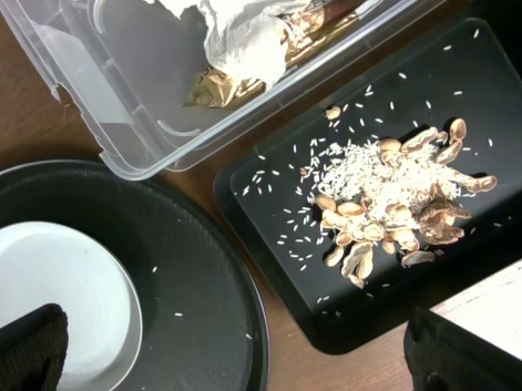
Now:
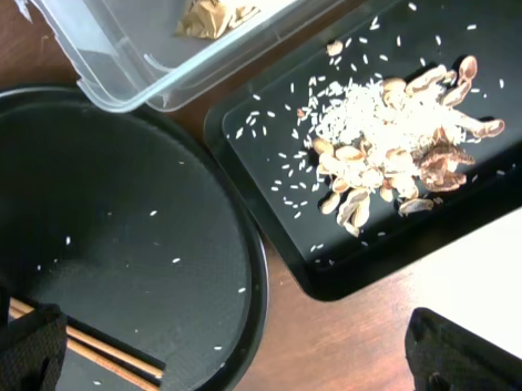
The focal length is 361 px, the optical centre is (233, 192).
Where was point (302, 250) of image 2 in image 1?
[308, 302]
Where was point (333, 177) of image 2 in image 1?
[336, 231]
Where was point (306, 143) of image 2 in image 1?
[309, 199]
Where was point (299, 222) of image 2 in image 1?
[305, 274]
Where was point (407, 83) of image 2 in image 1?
[402, 143]
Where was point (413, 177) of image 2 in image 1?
[414, 231]
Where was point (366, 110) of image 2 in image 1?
[365, 168]
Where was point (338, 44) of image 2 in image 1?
[336, 109]
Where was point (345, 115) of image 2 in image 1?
[345, 173]
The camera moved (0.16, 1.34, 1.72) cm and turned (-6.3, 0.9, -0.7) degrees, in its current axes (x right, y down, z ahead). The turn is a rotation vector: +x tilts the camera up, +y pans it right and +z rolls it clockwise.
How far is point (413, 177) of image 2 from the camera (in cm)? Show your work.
Match in image 1: (414, 231)
Lens distortion: small
Without the rotation = (414, 231) rotated by (6.3, -0.9, 0.7) degrees = (406, 193)
Disparity in y = 193 - 177 = 16 px
Pixels from centre = 193 - 192 = 1 px
Depth = (focal length * move down - pixels from centre * move ahead) / disparity = (361 * 1.34 - 1 * 1.72) / 16 = (483.74 - 1.72) / 16 = 482.02 / 16 = 30.1 cm
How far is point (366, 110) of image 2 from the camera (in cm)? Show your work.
Match in image 1: (365, 168)
Lens distortion: small
Without the rotation = (365, 168) rotated by (6.3, -0.9, 0.7) degrees = (361, 130)
Disparity in y = 130 - 110 = 20 px
Pixels from centre = 130 - 192 = -62 px
Depth = (focal length * move down - pixels from centre * move ahead) / disparity = (361 * 1.34 - (-62) * 1.72) / 20 = (483.74 - (-106.64)) / 20 = 590.38 / 20 = 29.5 cm
